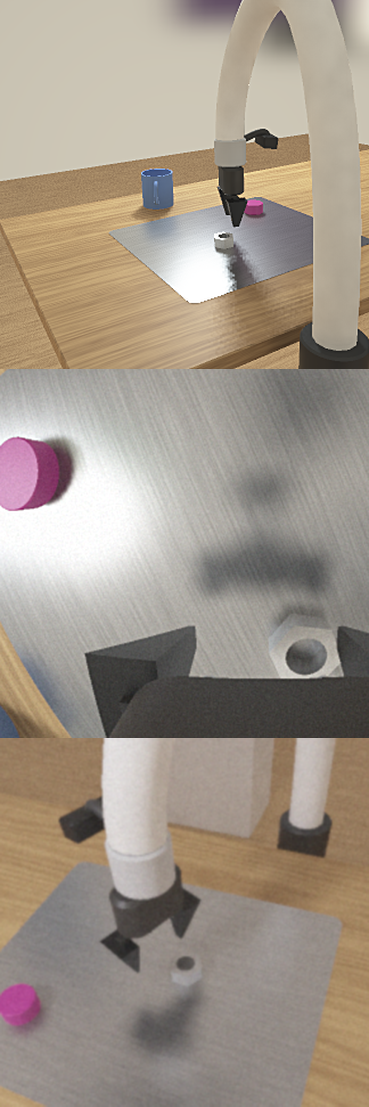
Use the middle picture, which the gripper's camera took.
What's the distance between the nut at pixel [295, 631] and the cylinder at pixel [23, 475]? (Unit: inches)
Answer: 7.5 in
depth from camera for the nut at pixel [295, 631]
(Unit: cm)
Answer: 17.9 cm
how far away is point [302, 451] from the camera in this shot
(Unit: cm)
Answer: 18.0 cm
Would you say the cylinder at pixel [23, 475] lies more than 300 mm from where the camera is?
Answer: no
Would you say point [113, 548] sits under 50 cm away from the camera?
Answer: yes
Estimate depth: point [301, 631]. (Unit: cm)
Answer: 17.8 cm
